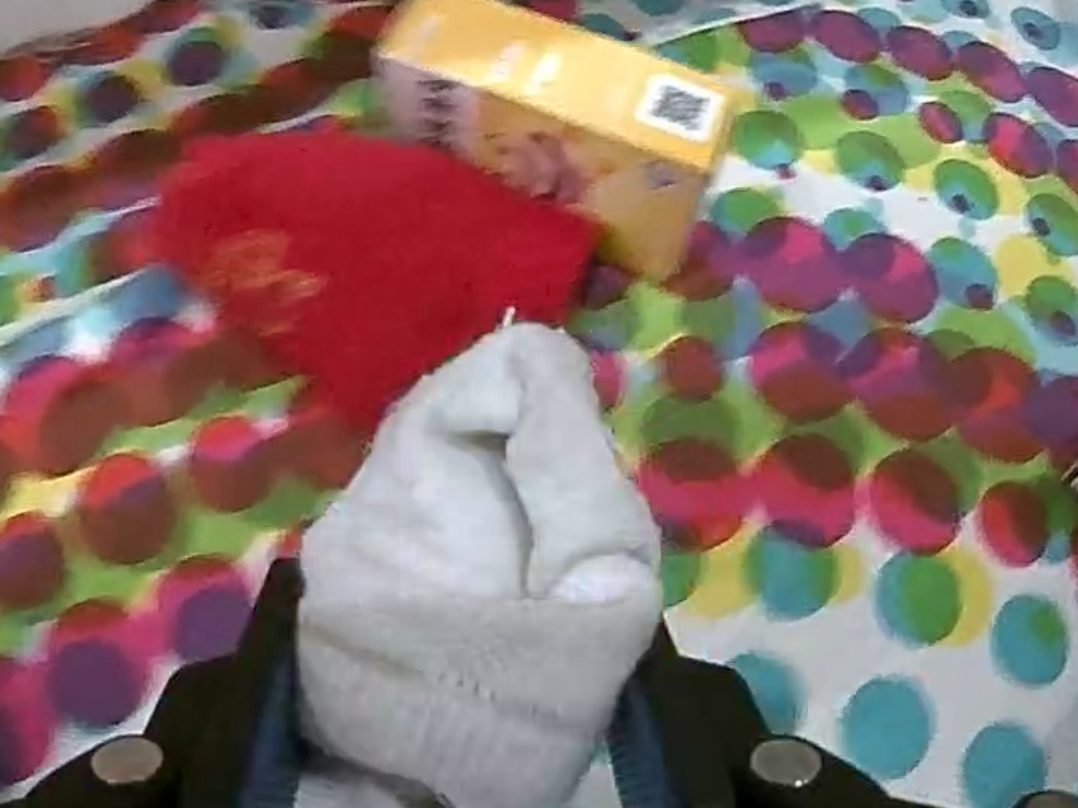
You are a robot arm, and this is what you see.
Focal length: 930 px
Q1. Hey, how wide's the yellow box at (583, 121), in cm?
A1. About 4.3 centimetres

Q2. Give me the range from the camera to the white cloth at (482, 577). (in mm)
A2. About 98 millimetres

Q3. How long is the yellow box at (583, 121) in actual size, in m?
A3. About 0.085 metres

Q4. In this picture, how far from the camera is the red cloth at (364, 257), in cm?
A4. About 20.1 centimetres

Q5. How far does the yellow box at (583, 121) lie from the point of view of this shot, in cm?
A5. About 20.8 centimetres

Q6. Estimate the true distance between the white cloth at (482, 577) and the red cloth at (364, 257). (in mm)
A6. About 114 millimetres

